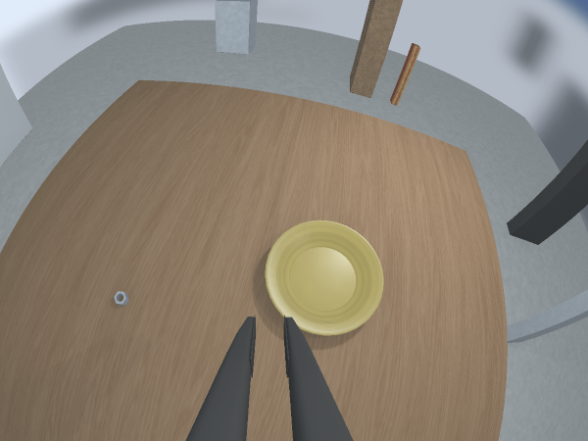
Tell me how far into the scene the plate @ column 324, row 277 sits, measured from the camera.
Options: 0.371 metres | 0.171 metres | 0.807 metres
0.371 metres

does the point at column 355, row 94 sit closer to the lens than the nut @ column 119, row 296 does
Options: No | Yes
No

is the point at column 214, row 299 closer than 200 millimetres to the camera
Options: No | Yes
No

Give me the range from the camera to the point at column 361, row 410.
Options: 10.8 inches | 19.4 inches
10.8 inches

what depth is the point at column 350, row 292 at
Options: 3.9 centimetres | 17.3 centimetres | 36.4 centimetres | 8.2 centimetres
36.4 centimetres

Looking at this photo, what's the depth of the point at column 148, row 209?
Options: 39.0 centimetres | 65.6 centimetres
39.0 centimetres

